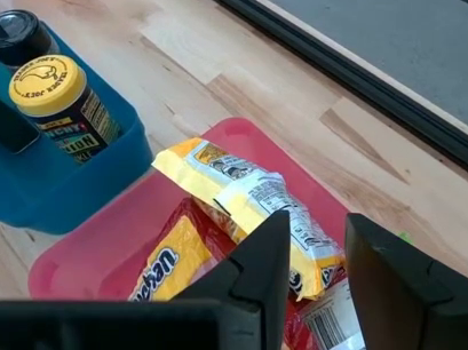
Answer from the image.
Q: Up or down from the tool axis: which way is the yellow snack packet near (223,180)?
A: The gripper should go down.
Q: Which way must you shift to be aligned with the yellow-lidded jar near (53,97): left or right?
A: I'd say left.
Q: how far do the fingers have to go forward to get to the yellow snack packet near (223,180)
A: Estimated 93 millimetres.
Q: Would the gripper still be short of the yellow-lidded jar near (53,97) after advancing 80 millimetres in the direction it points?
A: Yes
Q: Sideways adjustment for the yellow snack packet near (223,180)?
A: From here, 44 millimetres to the left.
